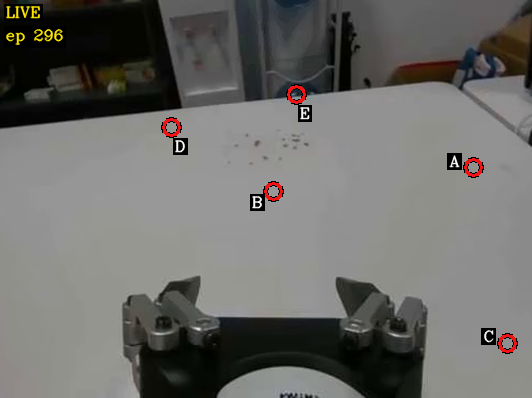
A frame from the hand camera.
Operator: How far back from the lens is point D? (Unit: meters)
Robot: 0.573
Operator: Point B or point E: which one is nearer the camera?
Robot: point B
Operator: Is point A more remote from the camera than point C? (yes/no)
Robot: yes
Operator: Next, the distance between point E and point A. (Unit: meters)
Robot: 1.426
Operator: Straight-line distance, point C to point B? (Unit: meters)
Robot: 0.255
